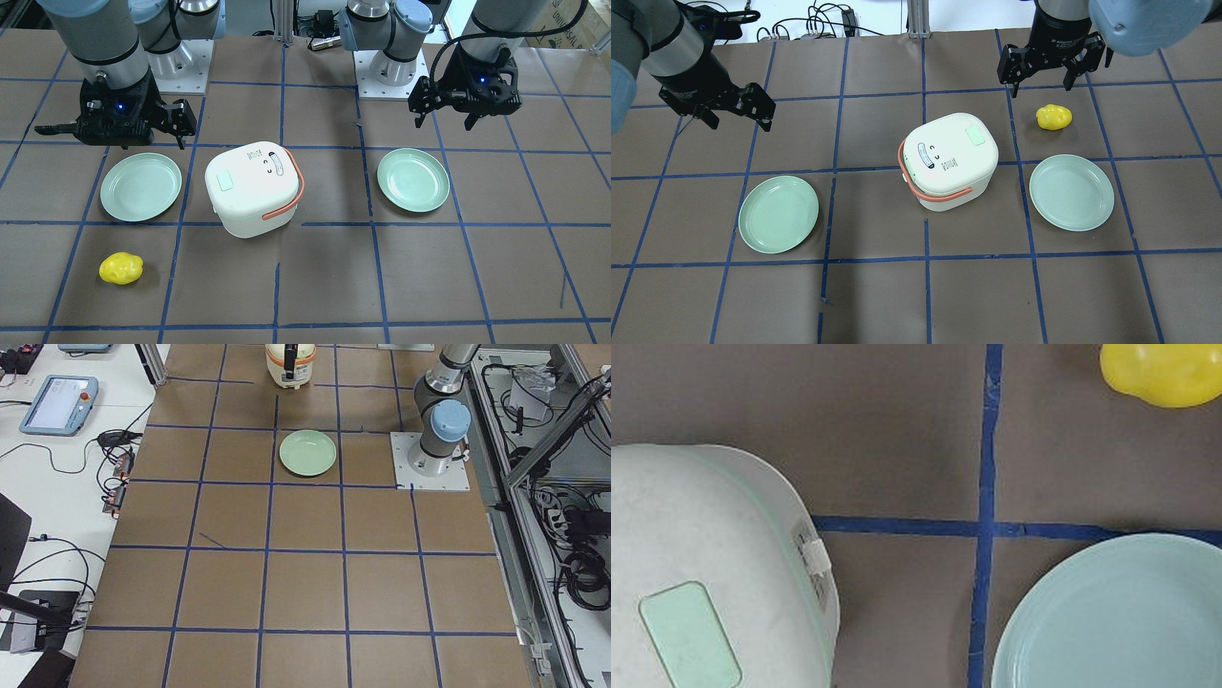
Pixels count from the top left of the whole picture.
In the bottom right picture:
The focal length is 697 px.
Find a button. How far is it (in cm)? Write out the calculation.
Position in the image: (690, 641)
Endpoints: (659, 656), (723, 628)
Apparent span = √((723 − 659)² + (656 − 628)²) = 70 px
Physical span ≈ 2.6 cm
Depth = focal length × physical span / apparent span = 697 × 2.6 / 70 = 25.9 cm
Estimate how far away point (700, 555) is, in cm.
26.4
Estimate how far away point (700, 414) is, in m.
0.43
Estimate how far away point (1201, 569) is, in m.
0.45
